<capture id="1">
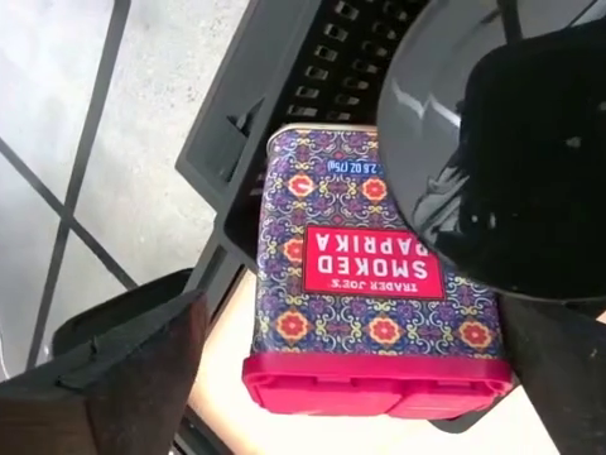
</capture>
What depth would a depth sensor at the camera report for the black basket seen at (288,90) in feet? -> 0.4
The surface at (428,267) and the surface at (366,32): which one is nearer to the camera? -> surface at (428,267)
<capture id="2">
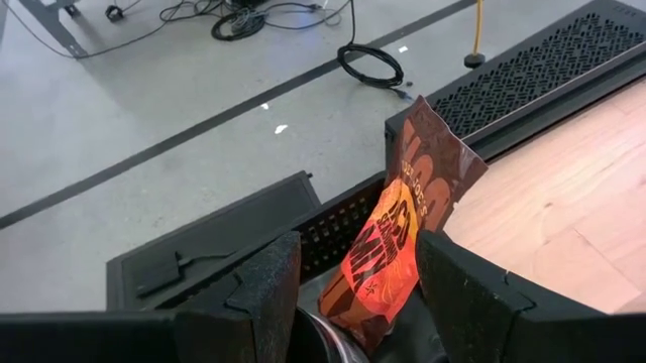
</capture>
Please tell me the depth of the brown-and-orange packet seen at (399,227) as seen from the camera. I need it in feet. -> 0.5
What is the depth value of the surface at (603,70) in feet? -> 0.8
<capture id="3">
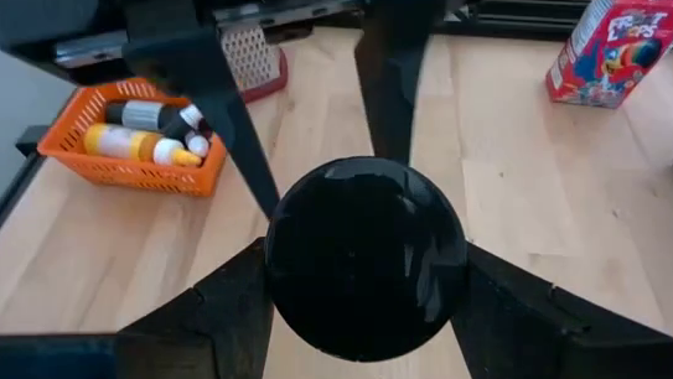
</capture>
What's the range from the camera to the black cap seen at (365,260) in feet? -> 0.3
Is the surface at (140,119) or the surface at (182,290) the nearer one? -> surface at (182,290)
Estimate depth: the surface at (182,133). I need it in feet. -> 1.2
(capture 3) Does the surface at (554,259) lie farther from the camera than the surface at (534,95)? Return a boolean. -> False
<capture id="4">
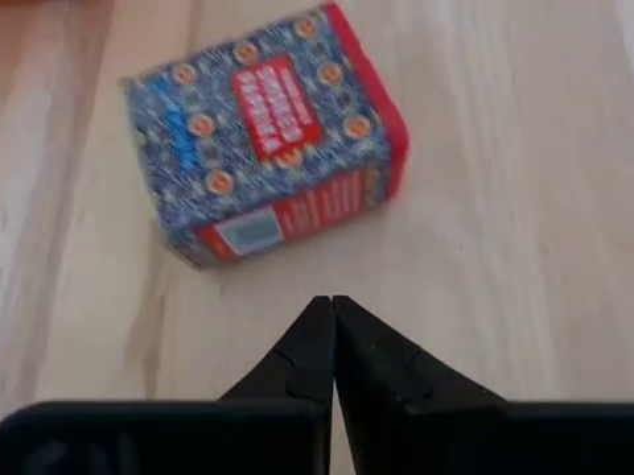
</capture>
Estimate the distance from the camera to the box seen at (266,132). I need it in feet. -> 0.4
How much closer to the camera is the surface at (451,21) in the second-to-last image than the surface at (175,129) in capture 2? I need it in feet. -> 3.3
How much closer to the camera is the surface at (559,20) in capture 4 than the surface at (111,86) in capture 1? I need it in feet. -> 4.1
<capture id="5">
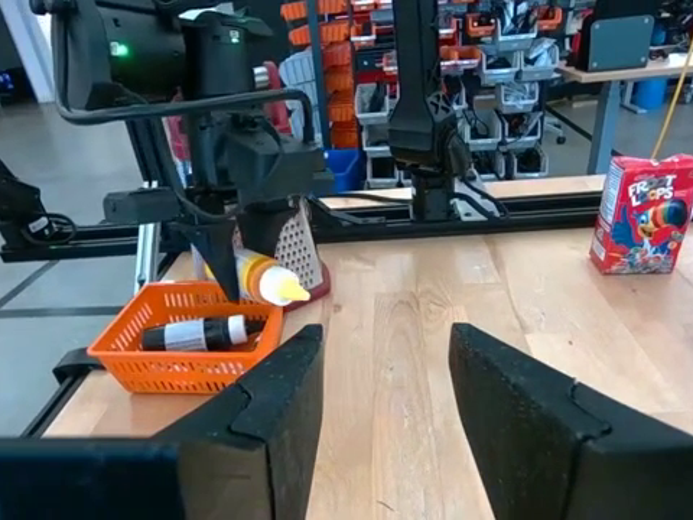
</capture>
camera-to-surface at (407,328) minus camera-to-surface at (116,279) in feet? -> -6.3
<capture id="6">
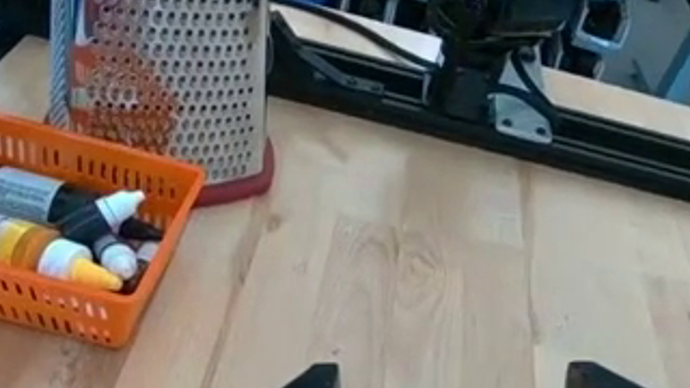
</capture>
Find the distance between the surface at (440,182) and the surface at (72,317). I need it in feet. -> 1.0
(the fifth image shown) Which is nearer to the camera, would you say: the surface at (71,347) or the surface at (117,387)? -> surface at (117,387)
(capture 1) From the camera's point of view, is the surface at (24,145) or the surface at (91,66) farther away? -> surface at (24,145)
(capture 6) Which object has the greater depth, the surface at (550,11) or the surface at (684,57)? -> surface at (684,57)
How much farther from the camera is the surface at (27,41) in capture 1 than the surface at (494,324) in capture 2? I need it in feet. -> 5.1
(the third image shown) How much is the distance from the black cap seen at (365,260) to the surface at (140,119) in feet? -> 1.2
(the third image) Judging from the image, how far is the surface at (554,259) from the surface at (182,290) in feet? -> 1.0
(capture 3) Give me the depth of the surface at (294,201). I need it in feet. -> 0.3
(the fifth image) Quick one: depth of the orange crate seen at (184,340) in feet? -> 1.4
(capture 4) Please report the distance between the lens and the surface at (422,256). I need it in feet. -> 0.5
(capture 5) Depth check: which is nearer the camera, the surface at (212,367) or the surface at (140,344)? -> surface at (212,367)
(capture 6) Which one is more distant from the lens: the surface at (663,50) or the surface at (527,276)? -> surface at (663,50)
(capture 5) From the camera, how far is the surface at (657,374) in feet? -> 1.2
